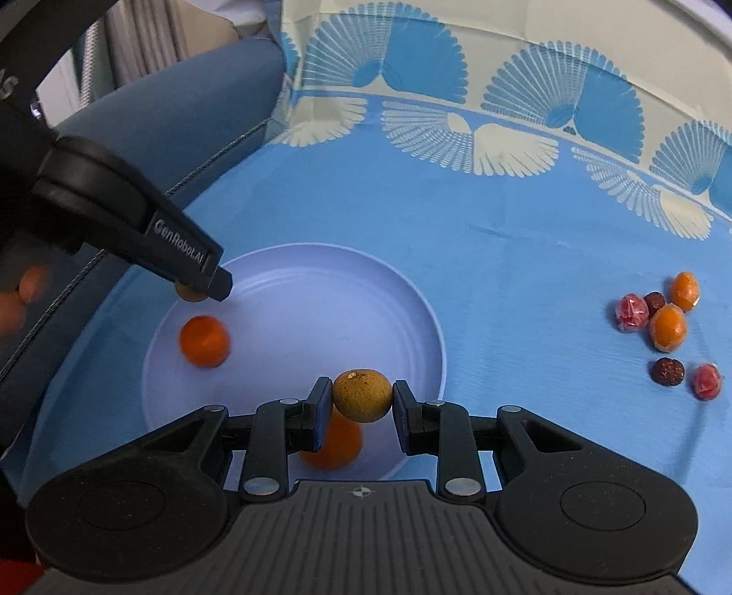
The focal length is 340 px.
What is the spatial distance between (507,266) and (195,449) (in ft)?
0.92

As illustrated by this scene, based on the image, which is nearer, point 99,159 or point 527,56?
point 99,159

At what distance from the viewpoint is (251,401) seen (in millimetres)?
208

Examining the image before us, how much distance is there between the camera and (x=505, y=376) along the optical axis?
217 mm

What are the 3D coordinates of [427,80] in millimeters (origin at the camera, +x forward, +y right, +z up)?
(434, 96, 344)

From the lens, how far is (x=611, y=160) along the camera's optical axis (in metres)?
0.40

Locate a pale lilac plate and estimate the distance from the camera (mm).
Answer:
(320, 311), 249 mm

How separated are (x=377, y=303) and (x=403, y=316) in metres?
0.02

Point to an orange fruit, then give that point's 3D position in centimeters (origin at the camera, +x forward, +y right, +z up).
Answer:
(204, 341), at (21.0, -10.6, -2.3)

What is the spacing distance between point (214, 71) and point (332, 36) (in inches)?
7.66

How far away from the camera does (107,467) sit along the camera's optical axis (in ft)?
0.17

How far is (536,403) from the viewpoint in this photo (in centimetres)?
20.1

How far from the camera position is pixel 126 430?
19.0cm

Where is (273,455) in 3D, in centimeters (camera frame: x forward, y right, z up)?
(6.8, -2.0, -3.3)

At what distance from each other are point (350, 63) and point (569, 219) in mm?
396

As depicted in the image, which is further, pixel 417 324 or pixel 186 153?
pixel 186 153

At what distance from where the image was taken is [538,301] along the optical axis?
0.26 meters

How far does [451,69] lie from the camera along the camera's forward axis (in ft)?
1.35

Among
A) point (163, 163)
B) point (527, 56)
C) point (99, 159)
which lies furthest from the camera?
point (527, 56)
